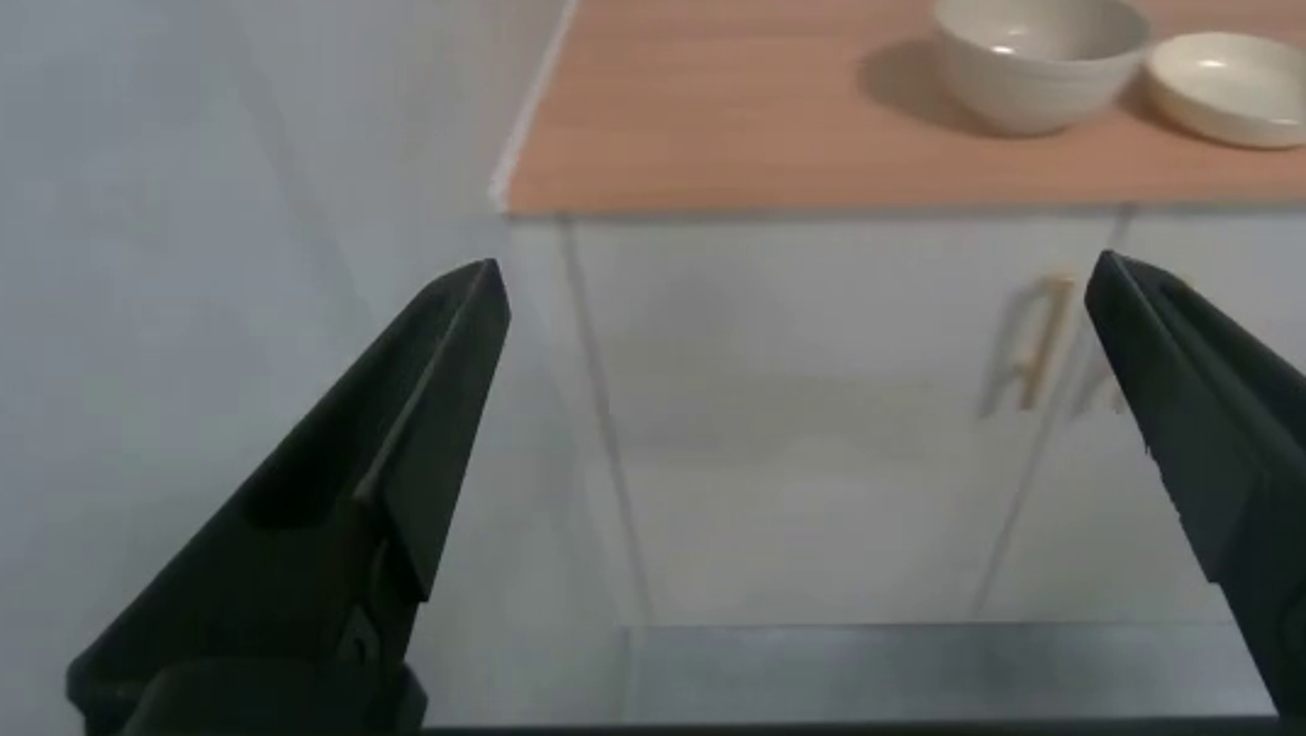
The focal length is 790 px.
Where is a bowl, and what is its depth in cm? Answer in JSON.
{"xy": [1046, 37], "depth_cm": 57.1}
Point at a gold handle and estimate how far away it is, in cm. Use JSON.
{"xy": [1056, 283], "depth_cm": 56.0}
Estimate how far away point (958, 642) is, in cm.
101.0
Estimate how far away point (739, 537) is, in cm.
78.7
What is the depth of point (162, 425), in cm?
21.9
